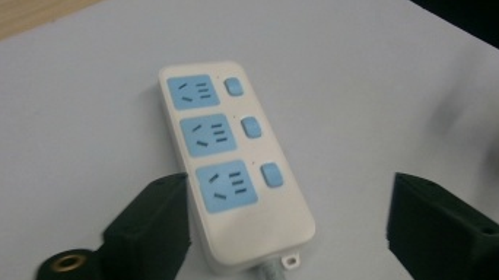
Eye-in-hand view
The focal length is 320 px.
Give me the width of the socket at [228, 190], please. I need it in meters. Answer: 0.033
